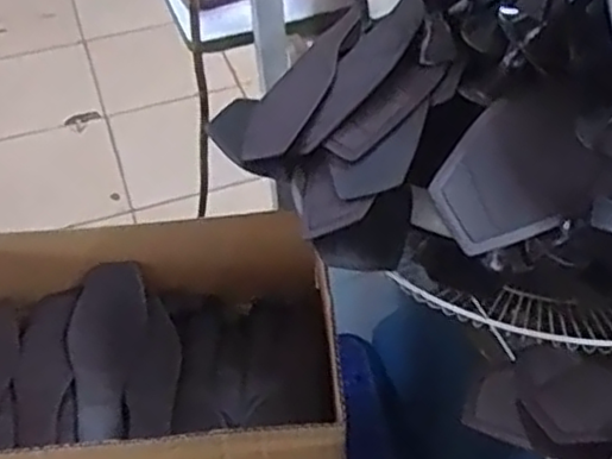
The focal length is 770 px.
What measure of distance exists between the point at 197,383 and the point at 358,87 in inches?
18.21

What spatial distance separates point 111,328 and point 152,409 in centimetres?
10.4

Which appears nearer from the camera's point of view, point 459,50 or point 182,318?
point 459,50

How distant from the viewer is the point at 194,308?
94.6cm

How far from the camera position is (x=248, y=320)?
3.069 feet

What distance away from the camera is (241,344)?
91.8 centimetres

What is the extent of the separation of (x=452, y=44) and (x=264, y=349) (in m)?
0.48

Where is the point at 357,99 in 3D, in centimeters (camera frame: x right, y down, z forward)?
(3.8, -9.7, 57.9)

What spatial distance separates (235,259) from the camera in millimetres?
936

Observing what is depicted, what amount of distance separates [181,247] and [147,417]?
19.6 centimetres

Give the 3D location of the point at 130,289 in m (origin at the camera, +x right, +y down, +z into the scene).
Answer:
(-0.204, 0.070, 0.899)

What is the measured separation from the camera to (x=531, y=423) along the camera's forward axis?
52.6 centimetres

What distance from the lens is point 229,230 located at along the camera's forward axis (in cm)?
91.3

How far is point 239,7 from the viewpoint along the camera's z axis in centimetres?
86.4

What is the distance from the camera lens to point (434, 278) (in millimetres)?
592

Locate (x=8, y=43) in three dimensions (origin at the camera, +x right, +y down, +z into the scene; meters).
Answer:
(-0.900, -0.563, 2.348)

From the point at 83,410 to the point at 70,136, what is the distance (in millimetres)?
1307

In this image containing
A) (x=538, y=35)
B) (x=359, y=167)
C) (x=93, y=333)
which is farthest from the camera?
(x=93, y=333)

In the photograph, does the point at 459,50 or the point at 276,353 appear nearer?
the point at 459,50

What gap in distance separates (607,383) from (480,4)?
29.2cm

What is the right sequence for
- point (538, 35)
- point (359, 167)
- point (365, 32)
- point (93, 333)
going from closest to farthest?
point (538, 35), point (359, 167), point (365, 32), point (93, 333)

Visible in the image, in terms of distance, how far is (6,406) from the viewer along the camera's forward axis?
0.87 meters
